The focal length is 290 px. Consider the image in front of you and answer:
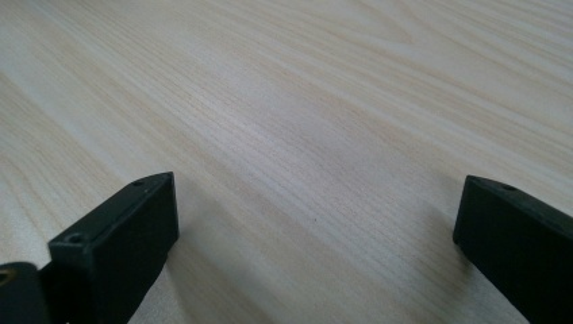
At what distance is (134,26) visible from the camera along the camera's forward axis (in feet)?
0.48

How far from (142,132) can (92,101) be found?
0.097 ft

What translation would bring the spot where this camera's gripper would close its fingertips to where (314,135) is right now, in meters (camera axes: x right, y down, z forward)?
(0.002, -0.017, 0.004)

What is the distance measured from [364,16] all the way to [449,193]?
0.320 feet

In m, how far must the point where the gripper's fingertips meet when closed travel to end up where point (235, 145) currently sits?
0.03

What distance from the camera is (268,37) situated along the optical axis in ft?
0.47

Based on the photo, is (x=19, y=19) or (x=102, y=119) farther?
(x=19, y=19)

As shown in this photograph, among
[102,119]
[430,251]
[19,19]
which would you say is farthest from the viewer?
[19,19]

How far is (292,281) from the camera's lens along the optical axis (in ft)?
0.30

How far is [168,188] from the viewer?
0.250 feet

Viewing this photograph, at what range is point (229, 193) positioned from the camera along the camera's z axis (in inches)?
4.16

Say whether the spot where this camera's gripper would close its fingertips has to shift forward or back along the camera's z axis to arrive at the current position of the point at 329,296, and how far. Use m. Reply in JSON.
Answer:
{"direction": "back", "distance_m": 0.022}

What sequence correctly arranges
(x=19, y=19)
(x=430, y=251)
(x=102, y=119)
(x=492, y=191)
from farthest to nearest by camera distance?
(x=19, y=19)
(x=102, y=119)
(x=430, y=251)
(x=492, y=191)

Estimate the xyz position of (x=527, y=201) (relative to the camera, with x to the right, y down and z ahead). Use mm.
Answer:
(55, 9, 66)

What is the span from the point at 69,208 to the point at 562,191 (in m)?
0.18

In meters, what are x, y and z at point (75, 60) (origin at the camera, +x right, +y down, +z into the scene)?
(-0.098, -0.047, 0.135)

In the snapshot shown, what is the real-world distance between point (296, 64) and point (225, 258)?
0.292 feet

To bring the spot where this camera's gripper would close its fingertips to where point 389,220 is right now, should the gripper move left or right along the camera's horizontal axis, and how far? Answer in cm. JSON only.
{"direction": "right", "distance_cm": 2.7}

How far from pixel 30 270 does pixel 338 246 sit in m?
0.08

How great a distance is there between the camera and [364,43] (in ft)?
0.46

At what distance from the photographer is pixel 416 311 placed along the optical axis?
0.09 m

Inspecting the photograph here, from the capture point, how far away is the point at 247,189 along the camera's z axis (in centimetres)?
10.6

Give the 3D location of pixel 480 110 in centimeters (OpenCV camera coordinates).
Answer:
(8.1, -2.2, 12.2)

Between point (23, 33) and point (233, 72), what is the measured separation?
10.8cm

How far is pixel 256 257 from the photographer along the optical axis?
96mm

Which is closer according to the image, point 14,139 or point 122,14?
point 14,139

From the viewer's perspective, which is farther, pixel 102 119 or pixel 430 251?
pixel 102 119
